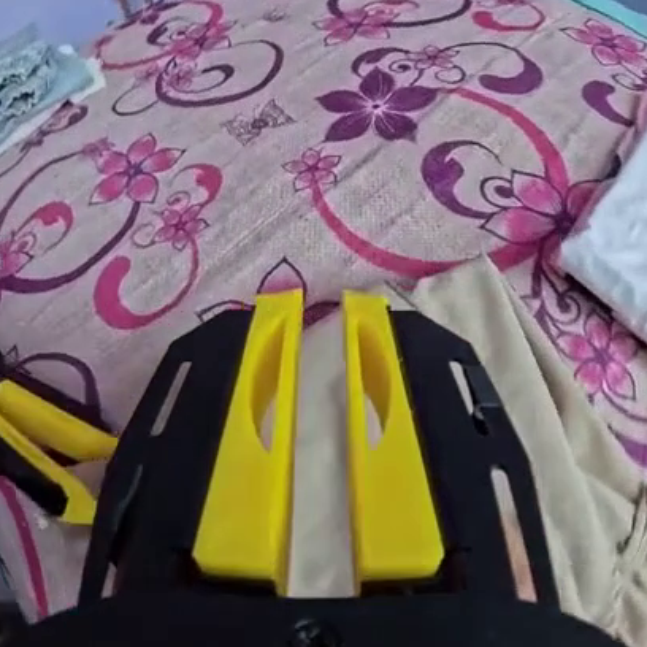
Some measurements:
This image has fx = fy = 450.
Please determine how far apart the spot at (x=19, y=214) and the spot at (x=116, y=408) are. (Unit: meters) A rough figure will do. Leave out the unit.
0.29
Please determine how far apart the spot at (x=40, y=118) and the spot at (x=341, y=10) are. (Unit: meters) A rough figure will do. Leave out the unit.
0.44
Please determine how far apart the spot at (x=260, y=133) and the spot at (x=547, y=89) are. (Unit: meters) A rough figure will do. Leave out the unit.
0.29
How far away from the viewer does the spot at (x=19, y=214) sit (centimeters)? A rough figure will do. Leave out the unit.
42
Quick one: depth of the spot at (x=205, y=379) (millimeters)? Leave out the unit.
90
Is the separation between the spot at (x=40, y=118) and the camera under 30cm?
No.
